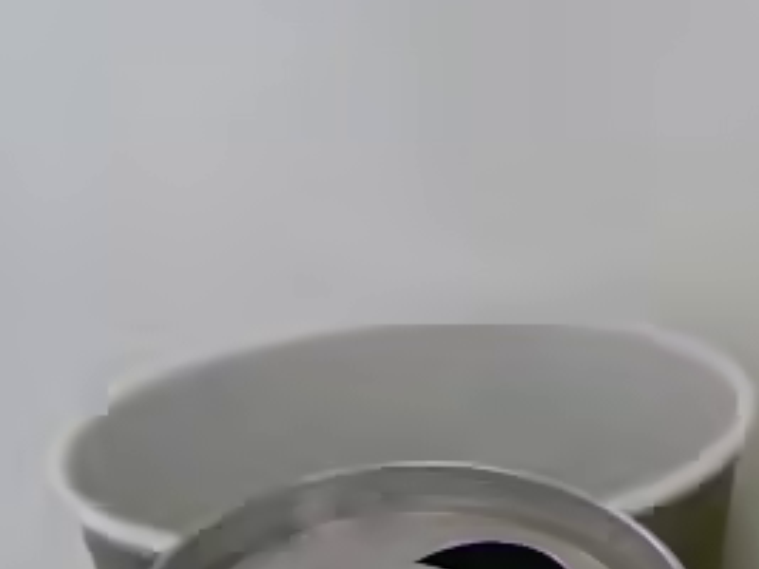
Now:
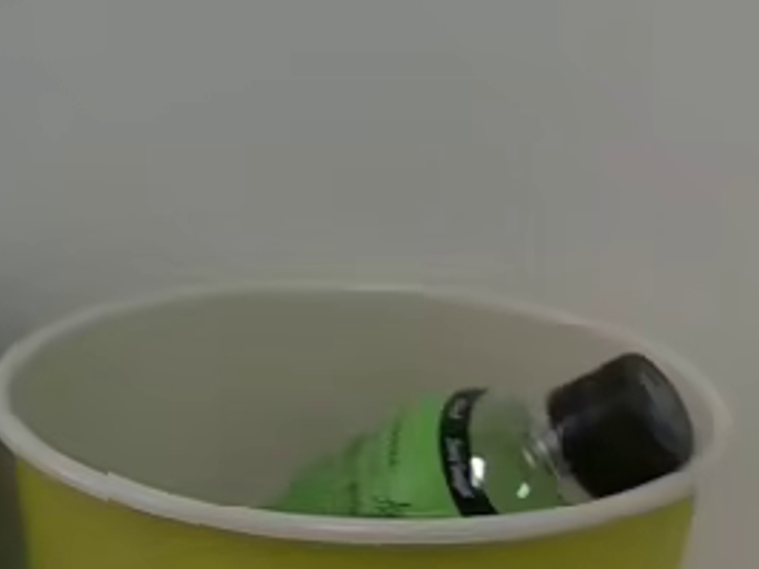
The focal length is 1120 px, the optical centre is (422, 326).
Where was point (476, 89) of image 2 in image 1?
out of view
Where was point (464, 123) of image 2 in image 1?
out of view
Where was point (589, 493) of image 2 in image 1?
out of view
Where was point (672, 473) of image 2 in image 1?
out of view
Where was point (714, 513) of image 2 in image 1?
out of view
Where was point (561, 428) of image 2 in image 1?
out of view
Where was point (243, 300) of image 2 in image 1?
out of view
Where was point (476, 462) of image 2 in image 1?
out of view
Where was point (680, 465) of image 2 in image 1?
out of view
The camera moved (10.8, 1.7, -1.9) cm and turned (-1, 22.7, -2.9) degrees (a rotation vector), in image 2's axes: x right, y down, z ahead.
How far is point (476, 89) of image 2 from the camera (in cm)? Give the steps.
Same point in image 1: out of view, so can't triangulate
Depth by eye ≈ 38.6 cm
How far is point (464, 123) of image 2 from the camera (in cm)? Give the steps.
Same point in image 1: out of view, so can't triangulate
Depth by eye ≈ 39.1 cm
